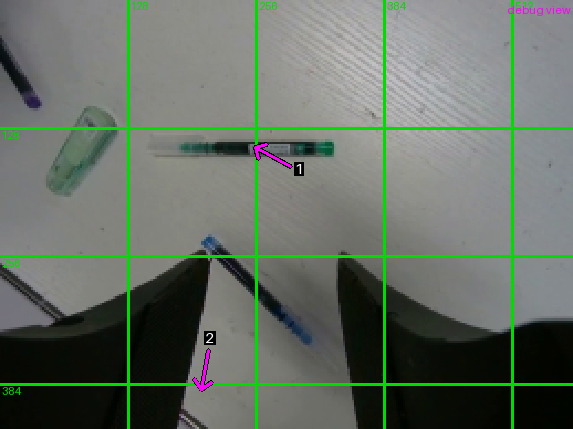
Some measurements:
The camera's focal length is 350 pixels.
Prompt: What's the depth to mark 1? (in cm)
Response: 24.6 cm

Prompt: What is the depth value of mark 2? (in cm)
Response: 30.5 cm

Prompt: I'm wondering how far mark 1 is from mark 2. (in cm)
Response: 21.4 cm

